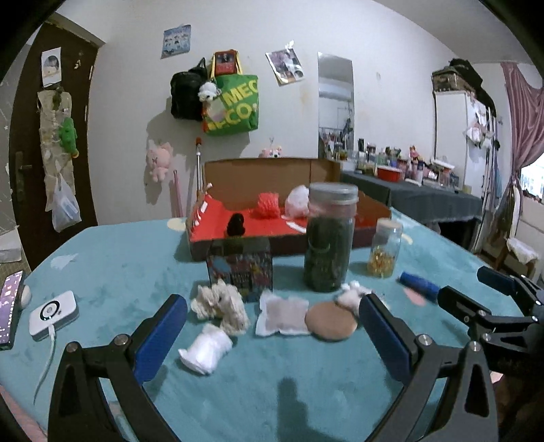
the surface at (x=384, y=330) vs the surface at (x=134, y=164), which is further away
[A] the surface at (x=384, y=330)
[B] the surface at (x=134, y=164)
[B] the surface at (x=134, y=164)
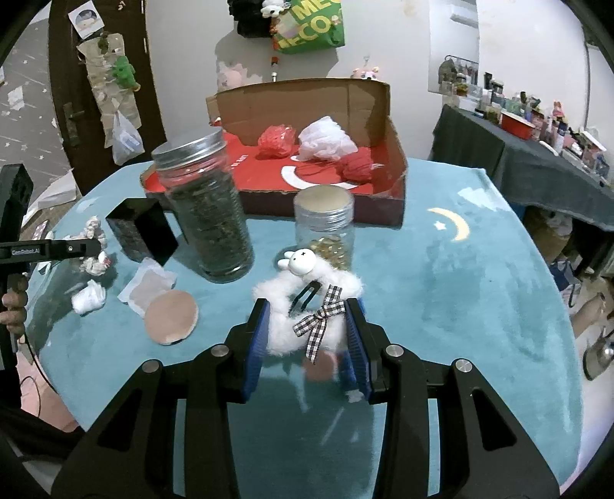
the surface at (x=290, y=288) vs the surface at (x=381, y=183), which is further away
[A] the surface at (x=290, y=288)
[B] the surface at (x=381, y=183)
[B] the surface at (x=381, y=183)
